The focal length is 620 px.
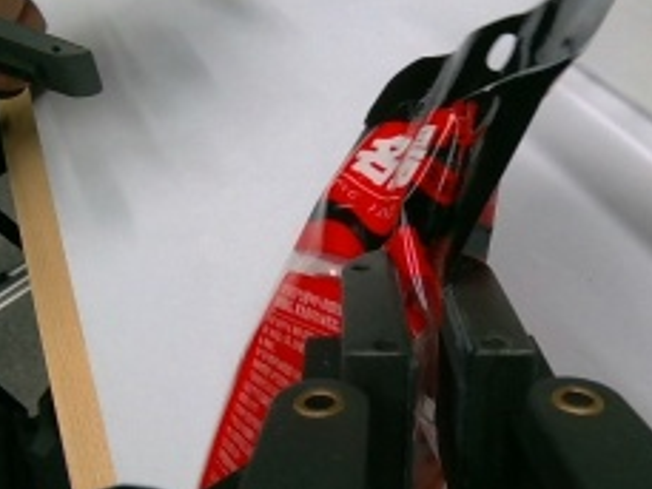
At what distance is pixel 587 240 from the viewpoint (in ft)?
0.60

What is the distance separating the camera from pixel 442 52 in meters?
0.26

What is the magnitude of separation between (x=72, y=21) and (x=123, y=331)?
0.794 ft

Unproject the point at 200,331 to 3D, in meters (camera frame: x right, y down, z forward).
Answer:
(-0.043, 0.030, 0.216)

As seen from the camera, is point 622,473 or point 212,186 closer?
point 622,473

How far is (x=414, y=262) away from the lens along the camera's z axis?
0.333ft

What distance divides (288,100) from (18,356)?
94.3 cm

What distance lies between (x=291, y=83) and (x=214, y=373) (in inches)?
5.43

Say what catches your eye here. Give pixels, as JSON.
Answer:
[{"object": "packet", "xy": [385, 186]}]

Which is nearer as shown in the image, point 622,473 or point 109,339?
point 622,473

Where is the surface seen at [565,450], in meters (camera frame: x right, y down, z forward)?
(0.024, 0.020, 0.059)

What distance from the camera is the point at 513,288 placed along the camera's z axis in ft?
0.60

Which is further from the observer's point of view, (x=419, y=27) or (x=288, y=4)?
(x=288, y=4)

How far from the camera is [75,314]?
0.24 m

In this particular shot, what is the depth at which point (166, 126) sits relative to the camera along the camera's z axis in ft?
0.96

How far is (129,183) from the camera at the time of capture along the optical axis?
27.7cm

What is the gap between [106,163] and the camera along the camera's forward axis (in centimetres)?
29.1

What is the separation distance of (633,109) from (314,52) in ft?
0.47
